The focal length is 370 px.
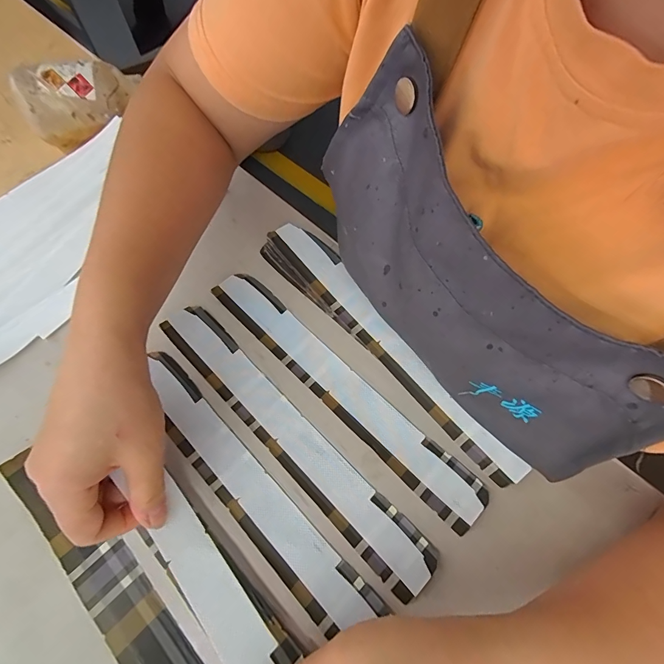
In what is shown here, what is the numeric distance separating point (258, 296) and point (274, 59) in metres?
0.17

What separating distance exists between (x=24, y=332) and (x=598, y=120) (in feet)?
1.29

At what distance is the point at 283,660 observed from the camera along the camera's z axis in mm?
215

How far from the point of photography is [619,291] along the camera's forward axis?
0.15 m

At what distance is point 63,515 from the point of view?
19.5cm

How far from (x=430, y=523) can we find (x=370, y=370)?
0.378 ft

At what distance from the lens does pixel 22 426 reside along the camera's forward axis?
0.911ft

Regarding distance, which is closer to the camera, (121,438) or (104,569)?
(121,438)

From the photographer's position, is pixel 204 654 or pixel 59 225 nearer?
pixel 204 654

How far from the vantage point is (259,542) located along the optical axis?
24.6cm

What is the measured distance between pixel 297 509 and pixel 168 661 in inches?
4.27

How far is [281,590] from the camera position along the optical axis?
0.23 m

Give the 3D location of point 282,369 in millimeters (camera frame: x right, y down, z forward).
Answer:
(-39, 30, 297)

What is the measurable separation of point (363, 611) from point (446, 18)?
312mm

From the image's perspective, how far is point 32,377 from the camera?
29.3 centimetres

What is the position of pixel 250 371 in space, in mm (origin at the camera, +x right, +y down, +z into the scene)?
(-64, 32, 295)

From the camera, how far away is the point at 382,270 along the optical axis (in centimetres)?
21.6

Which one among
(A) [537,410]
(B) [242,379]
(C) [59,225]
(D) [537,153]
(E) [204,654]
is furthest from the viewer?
(C) [59,225]

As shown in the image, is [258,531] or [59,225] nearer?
[258,531]

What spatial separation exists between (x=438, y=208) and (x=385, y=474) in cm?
18.7

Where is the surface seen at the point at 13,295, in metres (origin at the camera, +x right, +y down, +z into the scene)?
(-0.265, -0.030, 0.316)

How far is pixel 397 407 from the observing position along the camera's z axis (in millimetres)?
284

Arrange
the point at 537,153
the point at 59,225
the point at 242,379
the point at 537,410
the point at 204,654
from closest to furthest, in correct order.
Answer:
the point at 537,153 < the point at 537,410 < the point at 204,654 < the point at 242,379 < the point at 59,225
